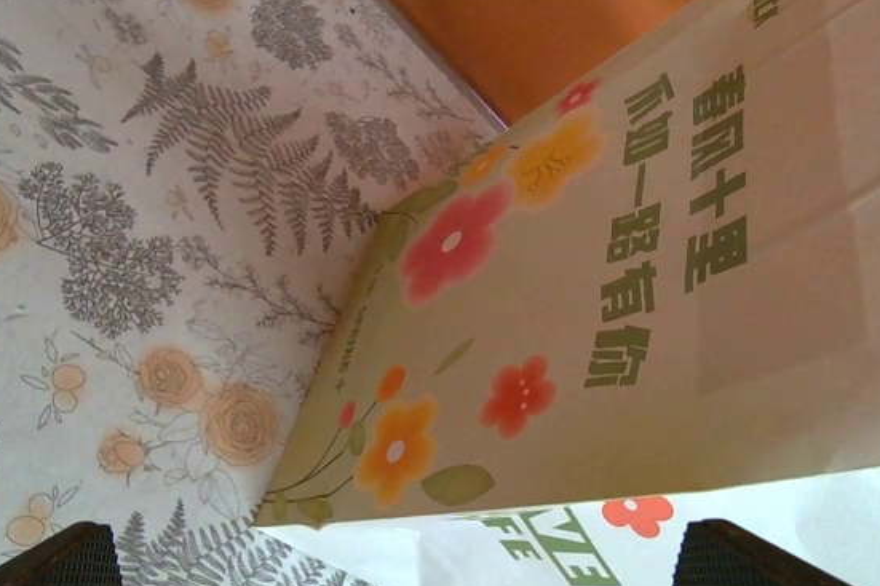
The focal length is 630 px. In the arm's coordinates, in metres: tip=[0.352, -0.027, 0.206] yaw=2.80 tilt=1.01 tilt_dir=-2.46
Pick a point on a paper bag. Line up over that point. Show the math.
Paper bag: pixel (612, 337)
Going straight down, the gripper lands at: (71, 560)
Gap right in the picture: about 0.091 m
Gap up in the picture: about 0.059 m
Picture right, in the arm's axes = (cos(yaw), sin(yaw)) = (cos(2.80), sin(2.80)) = (-0.942, 0.335)
Picture up, in the arm's axes = (-sin(yaw), cos(yaw)) = (-0.335, -0.942)
Move = gap right * picture right + gap up * picture up = 0.091 * (-0.942, 0.335) + 0.059 * (-0.335, -0.942) = (-0.105, -0.025) m
Target = tip + move = (0.352, -0.027) + (-0.105, -0.025) = (0.247, -0.052) m
Length of the move = sqrt((-0.105)^2 + (-0.025)^2) = 0.108 m
Lined up before the move (within 0.02 m)? 0.108 >= 0.02, so no
